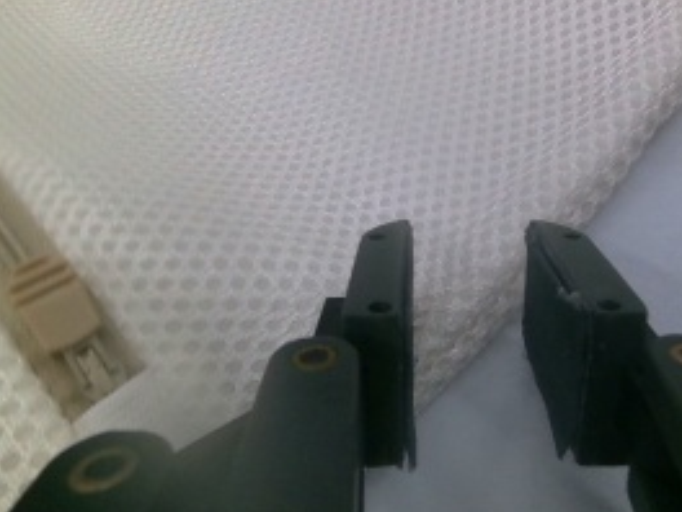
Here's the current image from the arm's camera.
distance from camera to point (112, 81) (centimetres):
18.3
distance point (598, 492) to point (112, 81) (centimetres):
17.4
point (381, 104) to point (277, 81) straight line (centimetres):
3.6
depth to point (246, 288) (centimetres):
11.3
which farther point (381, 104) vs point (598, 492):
point (381, 104)
